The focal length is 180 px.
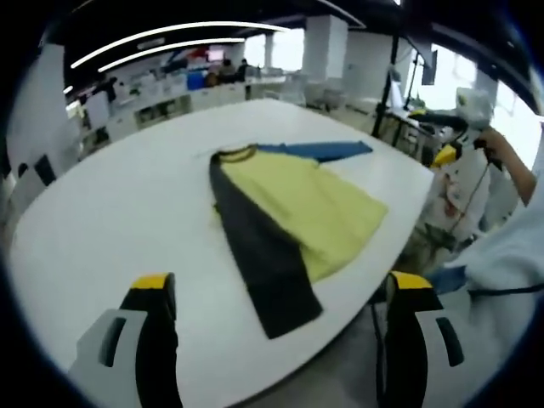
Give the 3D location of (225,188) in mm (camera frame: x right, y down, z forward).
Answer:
(-117, -23, 382)

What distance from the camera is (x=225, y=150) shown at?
509mm

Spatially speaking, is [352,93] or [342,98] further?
[352,93]

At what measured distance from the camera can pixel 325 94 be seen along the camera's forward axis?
314.3 cm

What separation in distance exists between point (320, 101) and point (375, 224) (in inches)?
141.78

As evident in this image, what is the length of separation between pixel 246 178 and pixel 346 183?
256mm

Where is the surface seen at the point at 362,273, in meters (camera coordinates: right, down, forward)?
(0.140, 0.125, 0.262)

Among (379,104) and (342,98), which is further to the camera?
(342,98)

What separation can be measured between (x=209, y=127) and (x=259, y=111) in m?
0.319

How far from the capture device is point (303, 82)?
2.238 m

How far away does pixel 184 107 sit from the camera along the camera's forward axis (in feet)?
7.243

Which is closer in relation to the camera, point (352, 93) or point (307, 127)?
point (307, 127)

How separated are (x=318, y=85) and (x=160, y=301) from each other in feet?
12.728

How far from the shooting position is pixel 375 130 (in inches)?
35.95

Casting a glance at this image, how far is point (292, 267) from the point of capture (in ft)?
0.846

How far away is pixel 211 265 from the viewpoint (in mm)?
261

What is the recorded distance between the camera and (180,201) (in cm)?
36.6

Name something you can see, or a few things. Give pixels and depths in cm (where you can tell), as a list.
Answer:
- blue sleeve [322,150]: 57.1 cm
- dark grey sleeve [263,255]: 26.4 cm
- white table [119,195]
